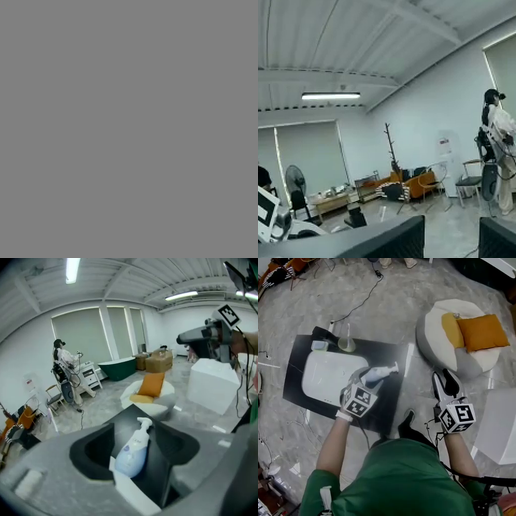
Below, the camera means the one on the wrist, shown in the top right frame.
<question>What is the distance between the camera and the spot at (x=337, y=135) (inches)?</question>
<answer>It's about 197.7 in away.</answer>
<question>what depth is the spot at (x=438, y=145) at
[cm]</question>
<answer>That's 283.7 cm.</answer>
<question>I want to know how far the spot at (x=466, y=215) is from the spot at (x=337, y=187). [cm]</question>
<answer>Close to 374.5 cm.</answer>
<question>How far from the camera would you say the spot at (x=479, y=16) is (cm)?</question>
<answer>Close to 194.6 cm.</answer>
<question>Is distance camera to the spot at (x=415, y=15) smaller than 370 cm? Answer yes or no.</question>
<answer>yes</answer>
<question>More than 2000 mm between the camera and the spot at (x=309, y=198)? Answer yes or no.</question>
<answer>yes</answer>
